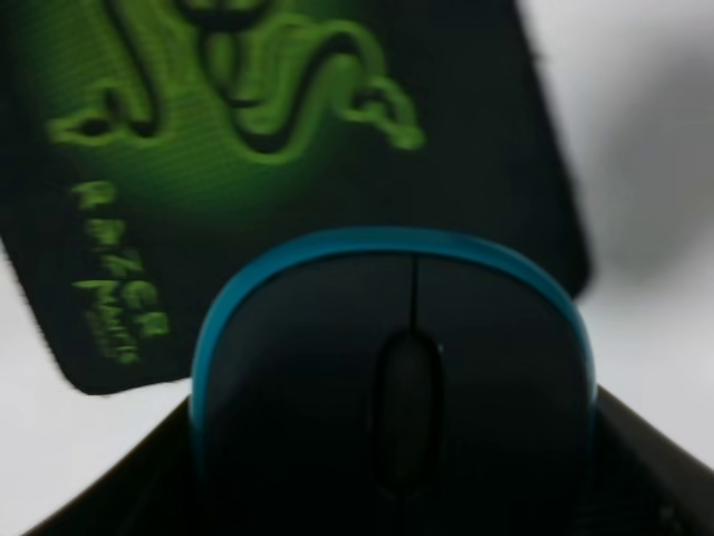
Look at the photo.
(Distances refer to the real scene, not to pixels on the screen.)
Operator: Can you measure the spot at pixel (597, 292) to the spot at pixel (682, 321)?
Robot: 30 millimetres
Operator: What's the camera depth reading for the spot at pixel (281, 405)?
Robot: 84 millimetres
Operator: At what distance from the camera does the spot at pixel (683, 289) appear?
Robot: 237 millimetres
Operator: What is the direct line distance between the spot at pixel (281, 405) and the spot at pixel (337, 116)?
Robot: 180 millimetres
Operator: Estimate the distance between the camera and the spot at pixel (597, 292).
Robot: 245 millimetres
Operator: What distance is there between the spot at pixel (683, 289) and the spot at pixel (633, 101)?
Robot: 68 millimetres
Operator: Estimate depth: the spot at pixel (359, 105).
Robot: 245 millimetres
